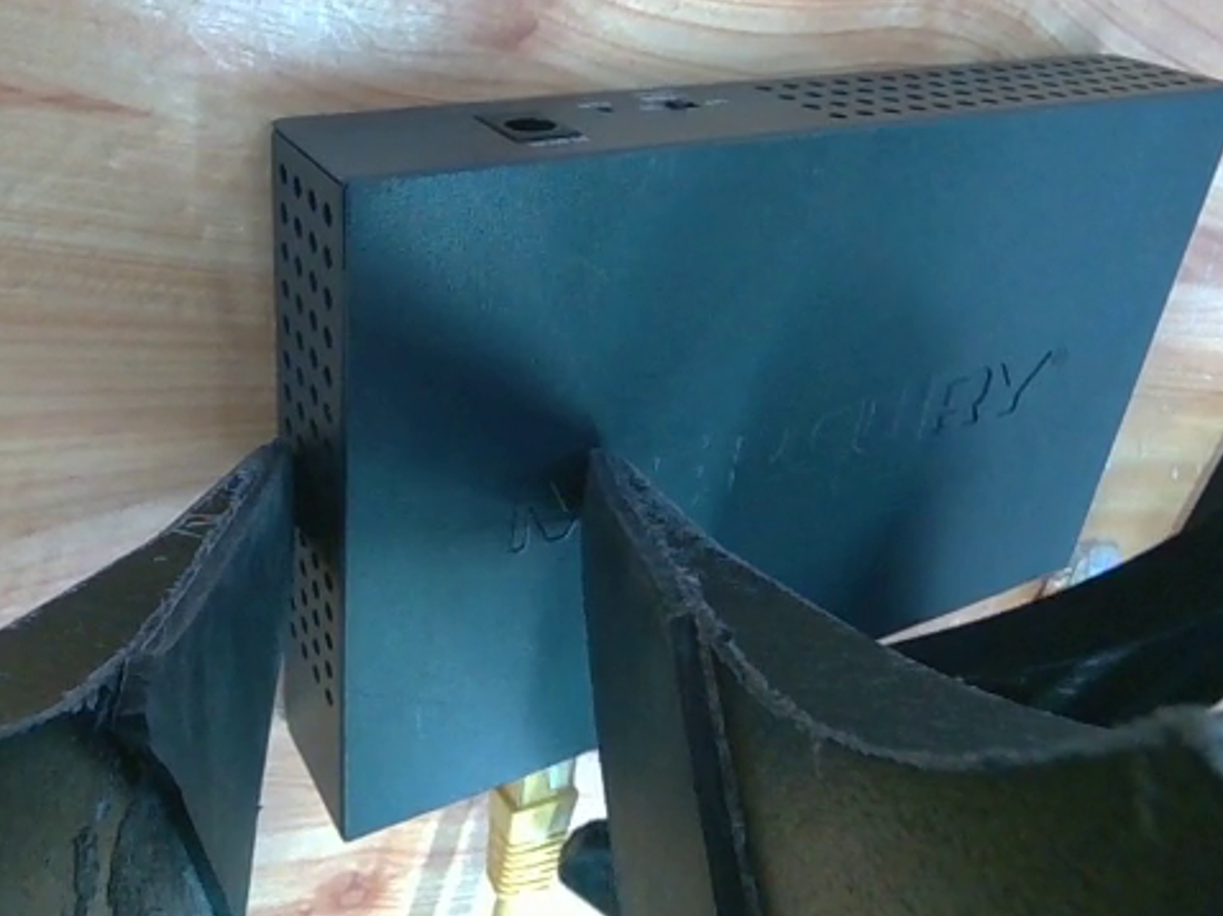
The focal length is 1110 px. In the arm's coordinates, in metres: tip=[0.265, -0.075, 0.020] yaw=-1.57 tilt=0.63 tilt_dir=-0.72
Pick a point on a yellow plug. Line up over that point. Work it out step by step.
Yellow plug: pixel (520, 850)
Spot straight below the gripper: (436, 471)
Offset right in the picture ≈ 0.024 m
Offset up in the picture ≈ -0.093 m
Picture right, in the arm's axes = (cos(yaw), sin(yaw)) = (cos(-1.57), sin(-1.57)) = (0.001, -1.000)
Picture up, in the arm's axes = (-sin(yaw), cos(yaw)) = (1.000, 0.001)
Move = offset right · picture right + offset up · picture up = 0.024 · (0.001, -1.000) + (-0.093) · (1.000, 0.001) = (-0.093, -0.024) m
Target = tip + move = (0.265, -0.075) + (-0.093, -0.024) = (0.172, -0.099) m
Distance to move = √((-0.093)² + (-0.024)²) = 0.096 m
Lined up before the move (within 0.02 m)? 0.096 ≥ 0.02, so no
